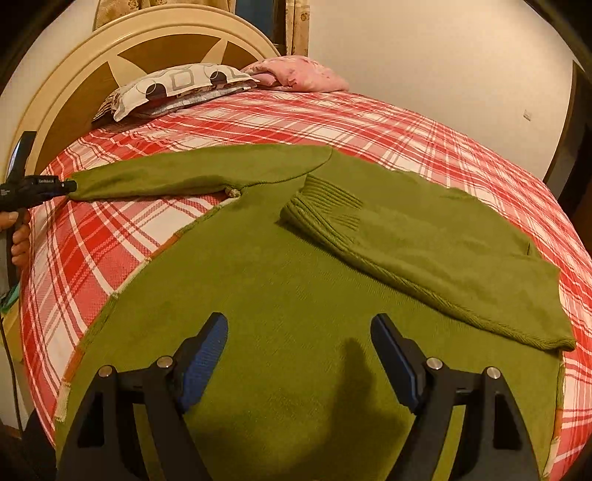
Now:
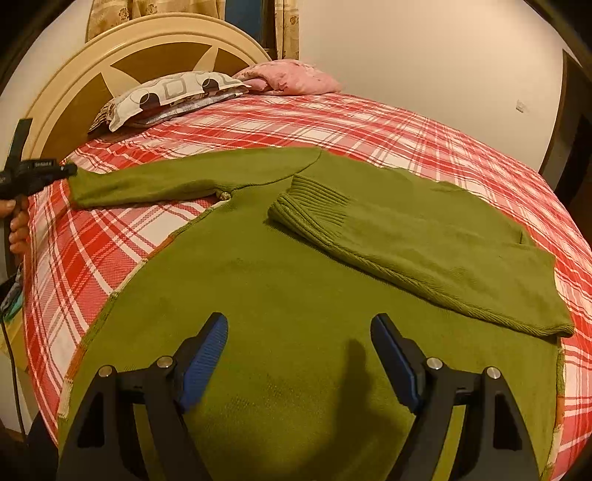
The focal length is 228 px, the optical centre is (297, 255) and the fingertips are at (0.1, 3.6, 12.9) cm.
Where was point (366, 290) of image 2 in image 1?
[378, 298]
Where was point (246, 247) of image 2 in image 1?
[257, 249]
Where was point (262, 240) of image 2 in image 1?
[272, 242]
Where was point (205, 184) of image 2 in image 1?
[213, 180]
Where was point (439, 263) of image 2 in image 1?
[449, 272]
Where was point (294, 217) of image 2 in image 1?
[308, 219]
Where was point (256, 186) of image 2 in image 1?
[267, 184]
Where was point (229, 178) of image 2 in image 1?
[239, 175]
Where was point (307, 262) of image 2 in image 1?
[320, 268]
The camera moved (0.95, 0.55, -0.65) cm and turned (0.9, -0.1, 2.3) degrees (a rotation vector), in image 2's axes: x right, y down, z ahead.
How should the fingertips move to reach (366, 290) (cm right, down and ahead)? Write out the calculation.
In image 1: (378, 298)
Lens distortion: too large to triangulate
Depth by eye ≈ 15.6 cm
Right of the camera ≈ 4.9 cm
Down from the camera ≈ 2.5 cm
From the fingertips = (right, down, depth) - fingertips = (4.9, 2.5, 15.6) - (0.1, 3.6, 12.9) = (4.8, -1.1, 2.7) cm
Between the fingers? no
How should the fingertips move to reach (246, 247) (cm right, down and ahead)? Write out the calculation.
In image 1: (257, 249)
Lens distortion: small
Without the rotation = (257, 249) rotated by (-0.9, 0.1, -2.3) degrees = (257, 254)
Parallax in x = 257 - 246 = 11 px
Pixels from centre = 257 - 297 = -40 px
Depth = (focal length × move right - pixels from centre × move ahead) / parallax = (228 × 0.95 - (-40) × (-0.65)) / 11 = (216.6 - 26) / 11 = 190.6 / 11 = 17.3 cm
Right of the camera = (x - centre x) × depth / focal length = (246 - 297) × 17.3 / 228 = -3.9 cm
Down from the camera = (y - centre y) × depth / focal length = (247 - 255) × 17.3 / 228 = -0.6 cm
From the fingertips = (right, down, depth) - fingertips = (-3.9, -0.6, 17.3) - (0.1, 3.6, 12.9) = (-4.0, -4.2, 4.4) cm
Between the fingers? no
